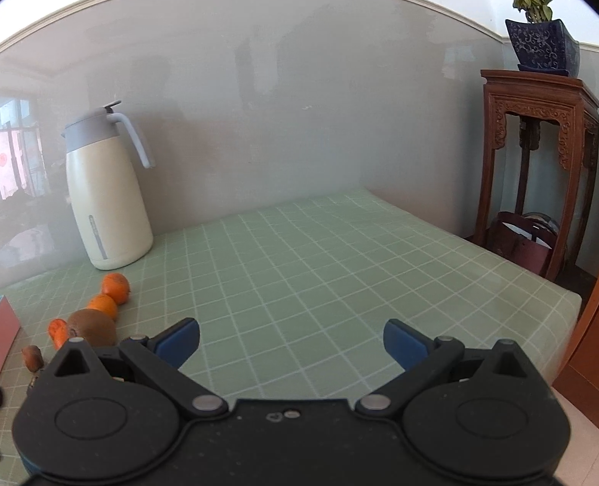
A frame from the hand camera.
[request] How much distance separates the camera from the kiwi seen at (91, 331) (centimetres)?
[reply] 20.7
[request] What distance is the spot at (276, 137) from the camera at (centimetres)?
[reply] 55.9
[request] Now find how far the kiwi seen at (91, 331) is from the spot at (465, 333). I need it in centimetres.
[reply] 34.8
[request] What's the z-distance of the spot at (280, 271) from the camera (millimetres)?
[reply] 358
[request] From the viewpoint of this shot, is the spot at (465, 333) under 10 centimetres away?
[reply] No
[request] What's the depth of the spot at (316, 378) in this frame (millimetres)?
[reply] 204
